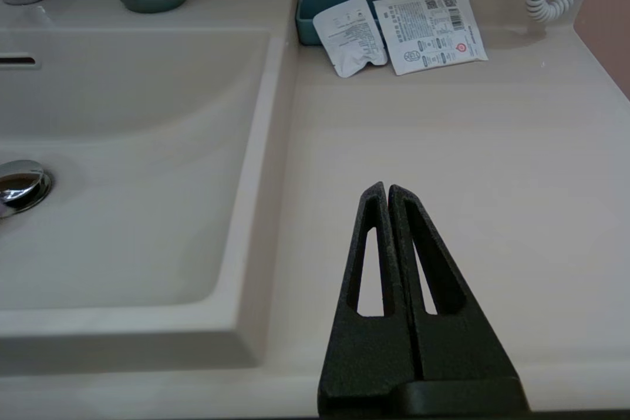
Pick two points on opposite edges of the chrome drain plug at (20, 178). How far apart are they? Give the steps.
Real size ≈ 5.4 cm
Endpoints: (0, 199), (37, 162)
Size in pixels = √((37 - 0)² + (199 - 162)²) = 52 px
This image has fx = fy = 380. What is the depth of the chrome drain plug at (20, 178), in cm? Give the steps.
Distance = focal length · real size / size in pixels = 380 · 5.4 / 52 = 39.5 cm
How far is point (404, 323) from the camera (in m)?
0.079
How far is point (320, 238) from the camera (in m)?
0.302
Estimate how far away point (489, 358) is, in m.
0.072
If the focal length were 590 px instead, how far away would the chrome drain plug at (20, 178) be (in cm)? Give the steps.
Distance = focal length · real size / size in pixels = 590 · 5.4 / 52 = 61.3 cm
